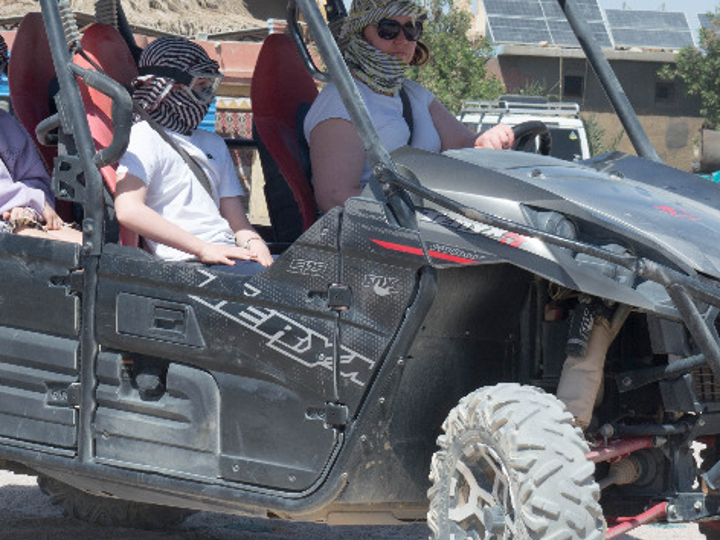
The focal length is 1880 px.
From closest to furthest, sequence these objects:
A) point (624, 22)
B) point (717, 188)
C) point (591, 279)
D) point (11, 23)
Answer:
point (591, 279), point (717, 188), point (11, 23), point (624, 22)

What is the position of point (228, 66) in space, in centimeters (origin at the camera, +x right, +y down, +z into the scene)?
(-205, -317, 2917)

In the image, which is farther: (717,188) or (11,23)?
(11,23)

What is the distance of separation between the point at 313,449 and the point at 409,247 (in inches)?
28.5

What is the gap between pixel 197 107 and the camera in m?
6.60

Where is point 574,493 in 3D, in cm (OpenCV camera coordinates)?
(60, 63, 532)

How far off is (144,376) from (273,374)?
0.53m

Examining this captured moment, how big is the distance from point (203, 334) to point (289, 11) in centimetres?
161

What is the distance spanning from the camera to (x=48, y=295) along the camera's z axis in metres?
6.22

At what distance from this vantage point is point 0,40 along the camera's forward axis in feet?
22.9

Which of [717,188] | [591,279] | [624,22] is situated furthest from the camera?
[624,22]

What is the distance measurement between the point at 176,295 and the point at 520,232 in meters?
1.27

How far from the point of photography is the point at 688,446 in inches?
233

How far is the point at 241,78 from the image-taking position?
25.3 metres

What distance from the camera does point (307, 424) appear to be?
5789 millimetres

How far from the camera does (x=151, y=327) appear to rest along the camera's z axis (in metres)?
6.04

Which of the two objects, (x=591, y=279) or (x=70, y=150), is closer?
(x=591, y=279)

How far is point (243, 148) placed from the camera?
814 centimetres

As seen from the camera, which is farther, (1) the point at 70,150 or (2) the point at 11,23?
(2) the point at 11,23

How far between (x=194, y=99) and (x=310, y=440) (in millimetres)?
1436

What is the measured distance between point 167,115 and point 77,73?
1.47ft

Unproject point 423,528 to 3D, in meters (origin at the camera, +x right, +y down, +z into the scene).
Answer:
(0.26, 1.06, 7.72)

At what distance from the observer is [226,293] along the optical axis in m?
5.89
